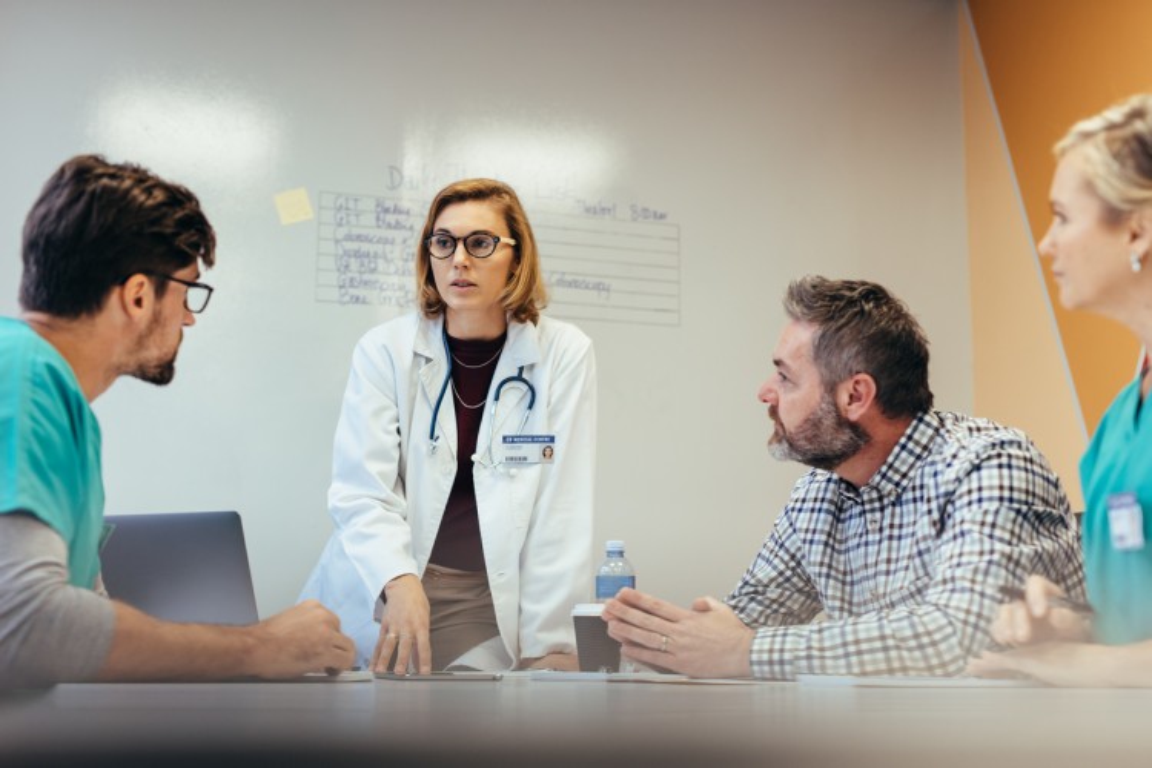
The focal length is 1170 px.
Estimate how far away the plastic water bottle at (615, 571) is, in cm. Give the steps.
Edges: (612, 540), (612, 598)
True size ~ 8.9 cm
Size in the image = 598 - 540 = 58 px
Distance = focal length * true size / size in the image = 1170 * 8.9 / 58 = 179.5 cm
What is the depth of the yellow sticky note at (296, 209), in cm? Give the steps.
Edges: (276, 211), (311, 202)
True size ~ 9.2 cm
Size in the image = sqrt((311 - 276)**2 + (211 - 202)**2) = 36 px
Distance = focal length * true size / size in the image = 1170 * 9.2 / 36 = 299.0 cm
